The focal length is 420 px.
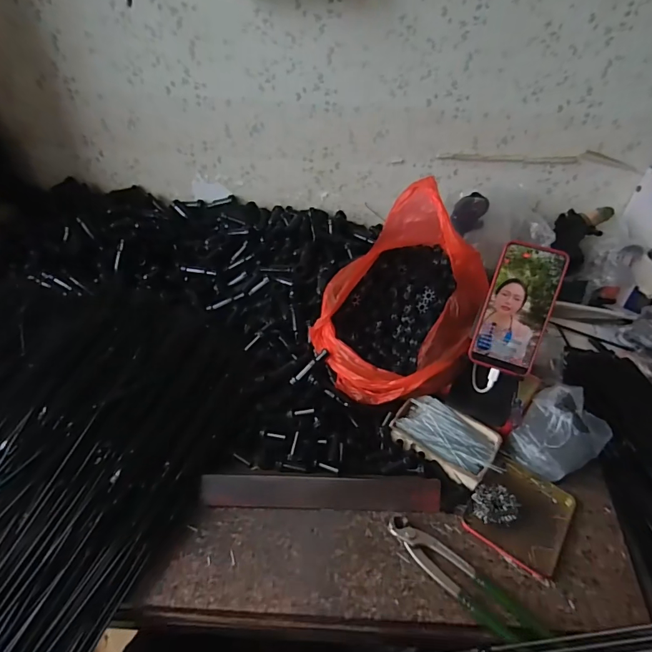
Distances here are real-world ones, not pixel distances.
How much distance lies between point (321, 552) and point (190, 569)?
0.139 m

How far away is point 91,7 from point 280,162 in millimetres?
364

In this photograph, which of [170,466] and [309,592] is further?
[170,466]

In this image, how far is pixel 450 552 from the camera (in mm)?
452

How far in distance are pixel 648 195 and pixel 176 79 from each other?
0.863m

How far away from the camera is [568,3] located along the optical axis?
24.59 inches

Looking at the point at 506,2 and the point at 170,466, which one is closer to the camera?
the point at 170,466

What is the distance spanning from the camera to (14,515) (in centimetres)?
41.3

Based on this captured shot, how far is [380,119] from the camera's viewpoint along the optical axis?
0.735 m

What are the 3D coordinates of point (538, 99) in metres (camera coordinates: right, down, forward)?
(0.356, -0.380, 0.702)

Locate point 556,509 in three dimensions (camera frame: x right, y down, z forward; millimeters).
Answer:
(278, 221, 506)

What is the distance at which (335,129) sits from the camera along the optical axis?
752mm

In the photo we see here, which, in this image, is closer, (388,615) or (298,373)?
(388,615)

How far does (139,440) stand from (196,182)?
533mm

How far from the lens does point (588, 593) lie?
437mm

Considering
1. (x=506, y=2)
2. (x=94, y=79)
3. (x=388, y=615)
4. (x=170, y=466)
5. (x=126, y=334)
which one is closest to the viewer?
(x=388, y=615)

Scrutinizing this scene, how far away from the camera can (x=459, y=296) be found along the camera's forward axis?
0.571 metres

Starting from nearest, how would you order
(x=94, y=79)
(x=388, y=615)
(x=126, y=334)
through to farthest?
(x=388, y=615) < (x=126, y=334) < (x=94, y=79)

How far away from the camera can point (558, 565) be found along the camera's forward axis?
0.454m

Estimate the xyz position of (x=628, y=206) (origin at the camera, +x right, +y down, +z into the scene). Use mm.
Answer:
(581, -230, 804)

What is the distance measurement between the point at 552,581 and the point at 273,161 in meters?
0.762

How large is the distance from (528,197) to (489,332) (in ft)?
1.360

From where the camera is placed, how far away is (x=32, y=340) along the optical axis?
0.540 m
